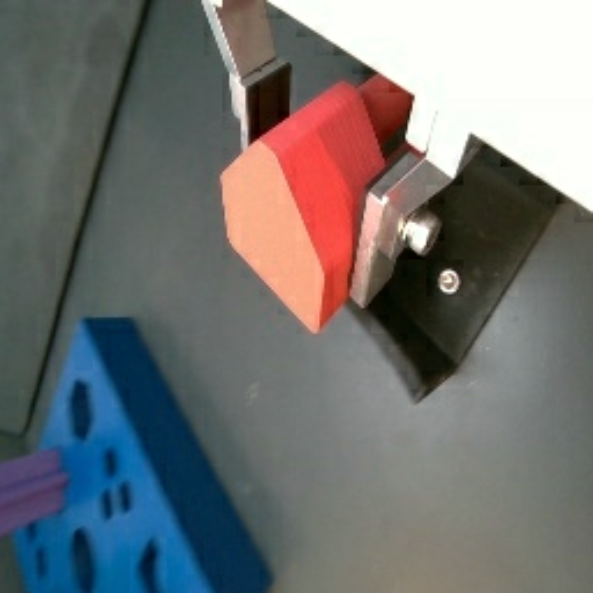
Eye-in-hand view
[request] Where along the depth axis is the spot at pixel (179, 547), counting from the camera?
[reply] Around 24.2cm
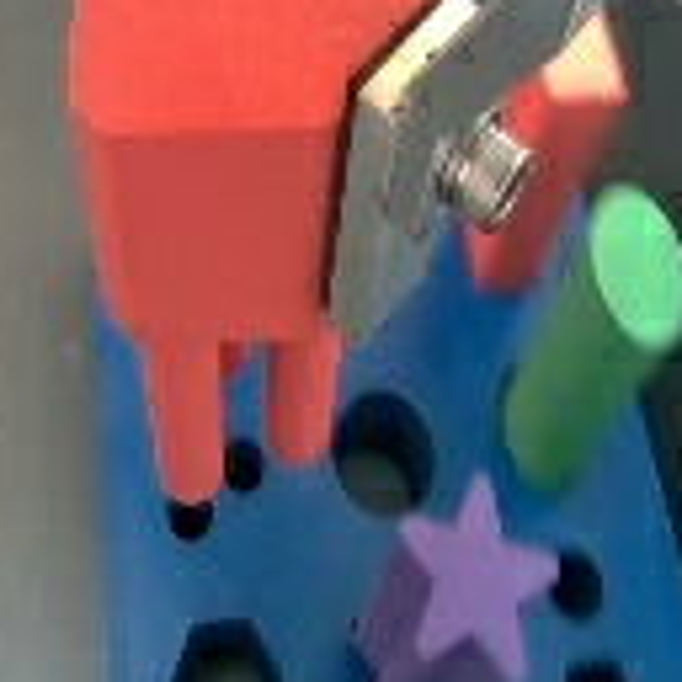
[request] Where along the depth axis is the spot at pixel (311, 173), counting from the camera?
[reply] Around 11.6cm
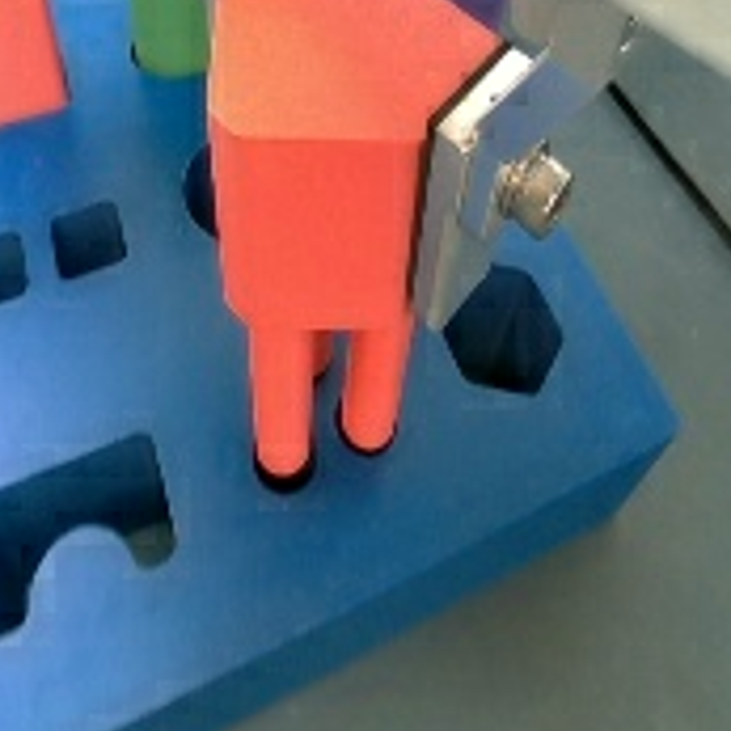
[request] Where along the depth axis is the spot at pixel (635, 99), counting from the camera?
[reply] Around 35.4cm
